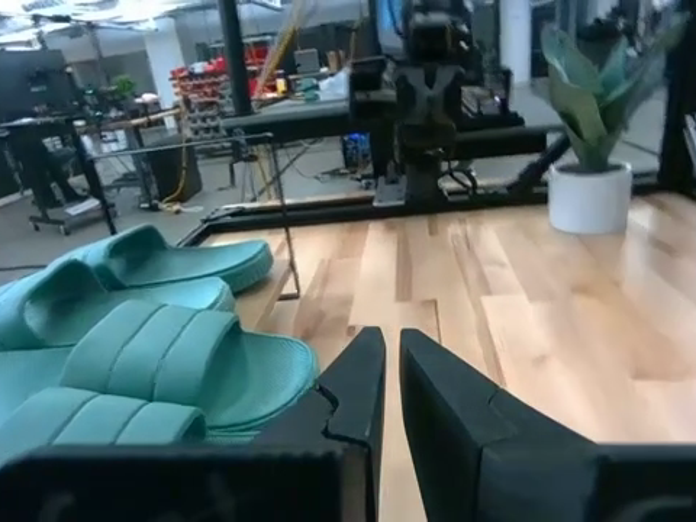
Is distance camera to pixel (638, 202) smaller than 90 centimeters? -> Yes.
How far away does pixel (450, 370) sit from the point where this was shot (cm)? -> From the viewpoint of this photo, pixel (450, 370) is 8.1 centimeters away.
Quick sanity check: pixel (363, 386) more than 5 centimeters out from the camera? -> Yes.
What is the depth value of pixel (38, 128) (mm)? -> In this image, the depth of pixel (38, 128) is roughly 3723 millimeters.
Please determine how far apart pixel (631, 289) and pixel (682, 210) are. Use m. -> Taking depth into account, pixel (631, 289) and pixel (682, 210) are 0.223 meters apart.
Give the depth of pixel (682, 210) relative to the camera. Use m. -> Measured from the camera, pixel (682, 210) is 0.588 meters away.
